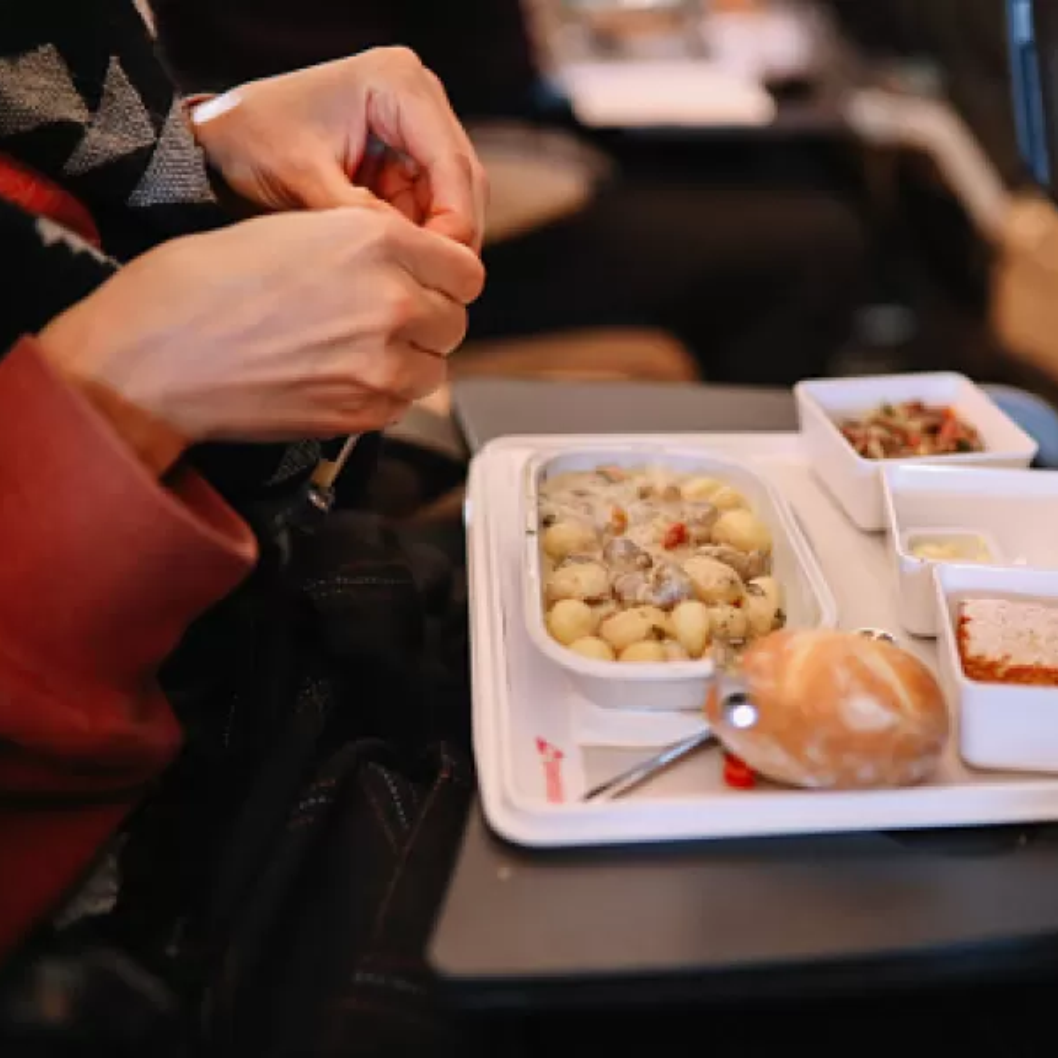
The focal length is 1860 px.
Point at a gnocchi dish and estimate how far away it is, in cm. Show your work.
Location: (653, 566)
Endpoints: (540, 538), (783, 598)
Size in the image = sqrt((783 - 540)^2 + (598 - 538)^2) = 250 px
True size ≈ 11.1 cm
Depth = focal length * true size / size in the image = 1860 * 11.1 / 250 = 82.6 cm
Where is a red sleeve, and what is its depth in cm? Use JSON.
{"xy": [67, 637], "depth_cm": 63.6}
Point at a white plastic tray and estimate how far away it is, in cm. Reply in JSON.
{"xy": [693, 790], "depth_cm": 70.1}
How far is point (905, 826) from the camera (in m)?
0.695
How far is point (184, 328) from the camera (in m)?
0.658
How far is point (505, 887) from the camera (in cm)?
65.3
